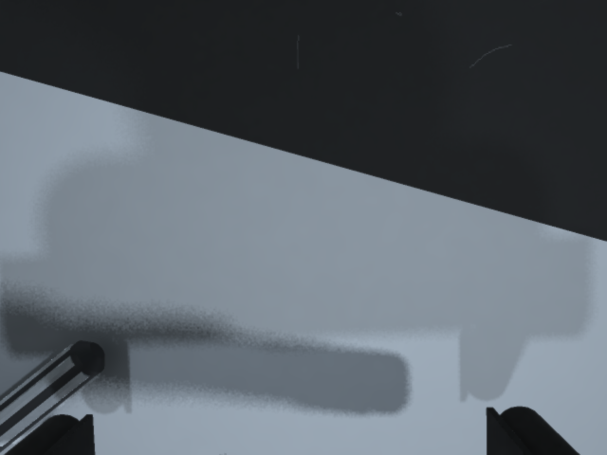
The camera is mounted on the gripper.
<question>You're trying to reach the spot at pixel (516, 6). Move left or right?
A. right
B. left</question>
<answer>A. right</answer>
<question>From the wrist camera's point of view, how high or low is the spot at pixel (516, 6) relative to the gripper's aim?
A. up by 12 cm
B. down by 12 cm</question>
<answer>A. up by 12 cm</answer>
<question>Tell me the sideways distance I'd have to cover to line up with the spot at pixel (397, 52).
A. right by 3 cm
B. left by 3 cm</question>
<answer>A. right by 3 cm</answer>
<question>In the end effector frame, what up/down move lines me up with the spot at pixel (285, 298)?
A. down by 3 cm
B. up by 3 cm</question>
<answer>B. up by 3 cm</answer>
